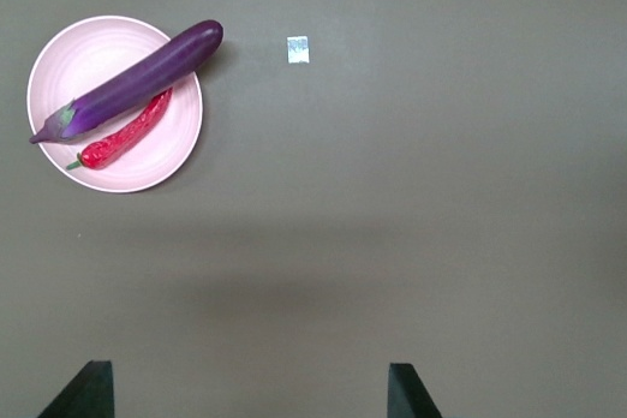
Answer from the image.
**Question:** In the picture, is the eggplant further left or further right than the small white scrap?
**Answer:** Left.

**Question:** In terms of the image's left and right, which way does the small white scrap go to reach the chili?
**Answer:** Left.

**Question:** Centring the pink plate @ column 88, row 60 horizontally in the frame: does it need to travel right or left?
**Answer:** Right.

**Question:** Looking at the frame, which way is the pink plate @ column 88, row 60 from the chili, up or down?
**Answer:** Up.

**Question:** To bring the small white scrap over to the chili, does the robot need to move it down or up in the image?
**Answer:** Down.

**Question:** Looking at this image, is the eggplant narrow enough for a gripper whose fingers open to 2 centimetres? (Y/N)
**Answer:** N.

